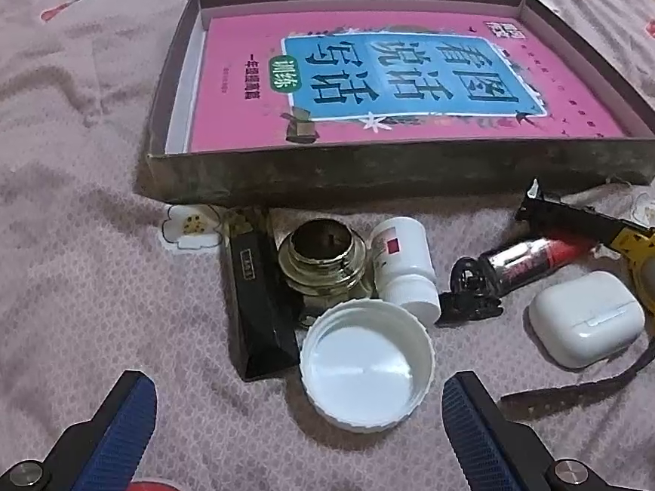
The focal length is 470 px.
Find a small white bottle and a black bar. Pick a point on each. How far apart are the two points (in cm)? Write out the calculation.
Small white bottle: pixel (406, 264), depth ≈ 19.4 cm
Black bar: pixel (256, 300), depth ≈ 18.4 cm
Offset in the image plane ≈ 6.3 cm
Depth offset = 19.4 - 18.4 = 1.0 cm
Straight-line distance = sqrt(offset in the image plane^2 + depth offset^2) = sqrt(6.3^2 + 1.0^2) = 6.4 cm
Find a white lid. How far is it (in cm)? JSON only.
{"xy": [368, 368], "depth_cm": 17.2}
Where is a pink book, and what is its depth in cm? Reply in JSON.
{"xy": [387, 93], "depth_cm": 27.8}
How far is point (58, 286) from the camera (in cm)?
19.3
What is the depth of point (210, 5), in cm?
34.6
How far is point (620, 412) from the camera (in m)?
0.160
